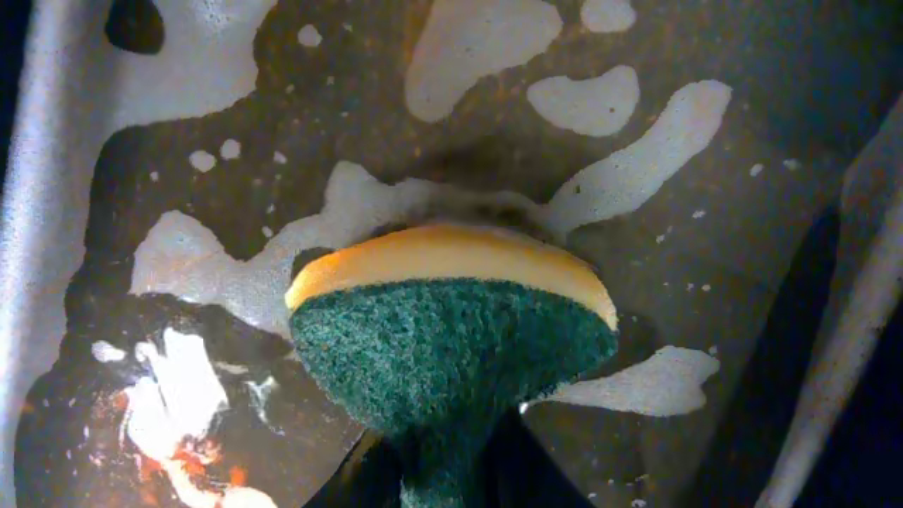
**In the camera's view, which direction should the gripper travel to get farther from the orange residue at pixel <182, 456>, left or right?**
Right

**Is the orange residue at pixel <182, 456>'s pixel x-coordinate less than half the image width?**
Yes

